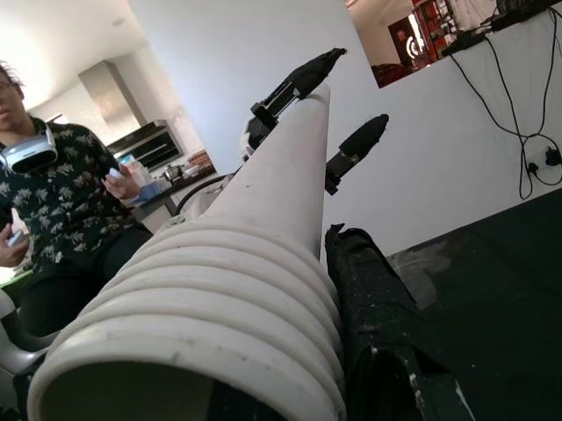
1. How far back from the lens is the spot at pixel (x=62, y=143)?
1194 millimeters
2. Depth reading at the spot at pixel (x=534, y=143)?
1317 millimeters
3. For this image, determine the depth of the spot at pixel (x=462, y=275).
375 millimeters
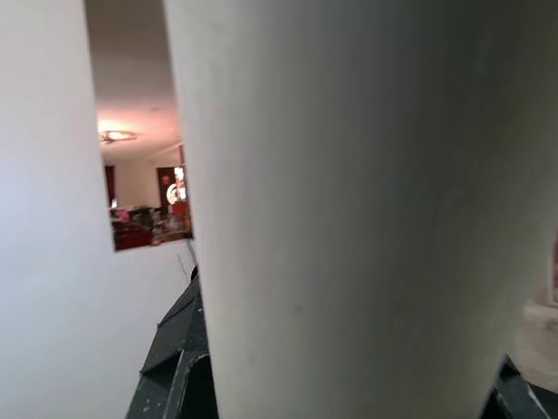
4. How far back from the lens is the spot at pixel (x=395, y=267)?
50 millimeters
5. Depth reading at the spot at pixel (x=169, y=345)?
68 millimeters
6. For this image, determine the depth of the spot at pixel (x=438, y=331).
54 millimeters
